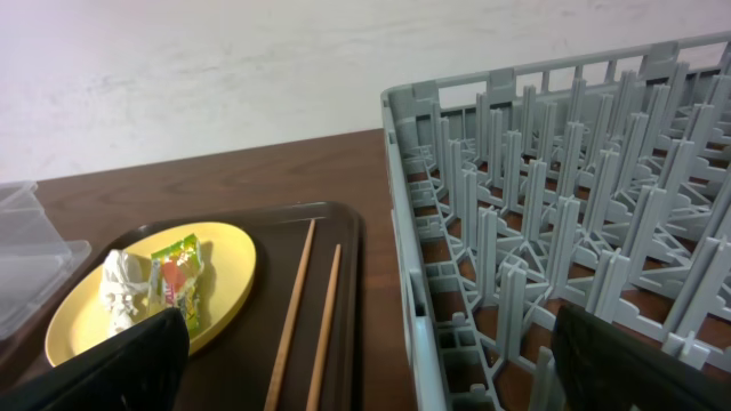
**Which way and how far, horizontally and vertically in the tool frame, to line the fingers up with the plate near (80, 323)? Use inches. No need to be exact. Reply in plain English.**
The in-plane displacement from the gripper axis to the plate near (80, 323) amounts to 10 in to the left and 7 in down.

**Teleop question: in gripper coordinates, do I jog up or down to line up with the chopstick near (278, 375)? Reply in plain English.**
In the gripper's own frame, pointing straight at the chopstick near (278, 375) requires the gripper to move down.

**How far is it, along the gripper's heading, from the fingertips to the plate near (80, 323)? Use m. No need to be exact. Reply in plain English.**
Counting only the direction the gripper points, the plate near (80, 323) is ahead of the jaw tips by 0.19 m.

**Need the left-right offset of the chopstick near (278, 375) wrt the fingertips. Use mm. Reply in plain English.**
The left/right displacement of the chopstick near (278, 375) relative to the tool tip is 61 mm to the left.

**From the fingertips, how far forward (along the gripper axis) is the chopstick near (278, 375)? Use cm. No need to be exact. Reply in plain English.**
For the fingertips to be even with the chopstick near (278, 375), the arm must advance 12 cm.

